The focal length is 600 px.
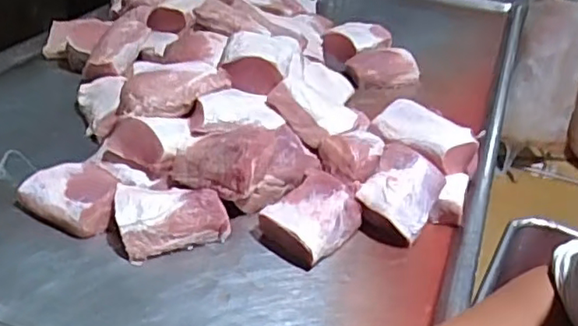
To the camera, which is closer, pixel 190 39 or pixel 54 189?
pixel 54 189

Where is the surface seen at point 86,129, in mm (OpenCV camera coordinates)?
(-408, -67, 1215)

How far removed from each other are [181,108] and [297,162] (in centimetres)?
22.9

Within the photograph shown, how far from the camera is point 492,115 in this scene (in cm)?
132.9

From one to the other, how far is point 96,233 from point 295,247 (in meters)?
0.313

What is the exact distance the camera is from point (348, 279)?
89.5 centimetres

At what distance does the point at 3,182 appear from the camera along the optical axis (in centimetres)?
106.1

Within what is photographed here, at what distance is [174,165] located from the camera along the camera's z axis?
101.1 cm

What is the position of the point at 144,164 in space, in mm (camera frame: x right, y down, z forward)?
(-244, 3, 1018)

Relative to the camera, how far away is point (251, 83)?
111.8 cm

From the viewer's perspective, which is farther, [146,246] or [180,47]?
[180,47]

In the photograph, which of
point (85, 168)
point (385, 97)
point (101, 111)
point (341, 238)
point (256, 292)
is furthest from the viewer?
point (385, 97)

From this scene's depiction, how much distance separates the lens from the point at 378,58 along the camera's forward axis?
1.528 meters

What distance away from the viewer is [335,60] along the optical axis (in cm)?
156.0

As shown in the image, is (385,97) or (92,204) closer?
(92,204)

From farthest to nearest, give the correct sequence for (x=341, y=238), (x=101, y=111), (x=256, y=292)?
(x=101, y=111)
(x=341, y=238)
(x=256, y=292)

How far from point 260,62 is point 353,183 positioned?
0.953 ft

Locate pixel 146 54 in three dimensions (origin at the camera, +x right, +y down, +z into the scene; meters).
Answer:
(-0.322, -0.244, 1.361)

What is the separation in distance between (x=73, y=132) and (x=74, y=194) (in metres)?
0.271

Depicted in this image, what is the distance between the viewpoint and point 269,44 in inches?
45.98

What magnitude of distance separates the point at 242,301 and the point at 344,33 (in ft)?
3.260

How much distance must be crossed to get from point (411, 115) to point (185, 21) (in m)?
0.583

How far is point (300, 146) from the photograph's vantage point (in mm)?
1040
